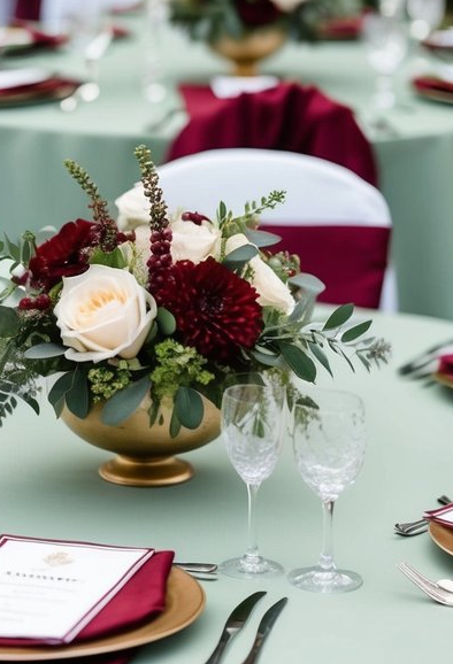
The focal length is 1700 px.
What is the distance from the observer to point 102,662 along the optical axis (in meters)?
1.50

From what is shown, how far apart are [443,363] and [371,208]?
0.63 meters

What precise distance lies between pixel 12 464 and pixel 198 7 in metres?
2.30

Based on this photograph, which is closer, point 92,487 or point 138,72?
point 92,487

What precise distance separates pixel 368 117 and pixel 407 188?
0.21m

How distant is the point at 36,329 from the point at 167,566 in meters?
0.33

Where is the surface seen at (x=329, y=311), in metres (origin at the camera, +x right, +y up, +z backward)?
(0.16, 0.03, -2.64)

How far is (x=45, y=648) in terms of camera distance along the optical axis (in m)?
1.49

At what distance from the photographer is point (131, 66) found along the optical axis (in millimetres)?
4534

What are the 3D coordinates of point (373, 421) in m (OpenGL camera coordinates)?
(0.19, -0.11, -2.19)

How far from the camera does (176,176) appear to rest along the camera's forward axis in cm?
291

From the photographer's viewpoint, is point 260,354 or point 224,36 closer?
point 260,354

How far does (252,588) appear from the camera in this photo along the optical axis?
1.68 meters

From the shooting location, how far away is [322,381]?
2.39 metres

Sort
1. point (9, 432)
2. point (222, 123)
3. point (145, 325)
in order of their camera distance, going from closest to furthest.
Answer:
point (145, 325)
point (9, 432)
point (222, 123)

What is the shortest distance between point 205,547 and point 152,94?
252 centimetres

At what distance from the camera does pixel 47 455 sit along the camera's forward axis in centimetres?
206

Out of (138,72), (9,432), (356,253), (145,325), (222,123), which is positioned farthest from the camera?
(138,72)

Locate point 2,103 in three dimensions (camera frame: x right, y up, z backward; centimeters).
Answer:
(-53, 54, -399)

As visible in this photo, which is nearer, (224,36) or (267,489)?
(267,489)

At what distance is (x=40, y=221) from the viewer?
3845 mm

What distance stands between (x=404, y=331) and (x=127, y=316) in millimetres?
920

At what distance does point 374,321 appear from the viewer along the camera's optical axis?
2.65 meters
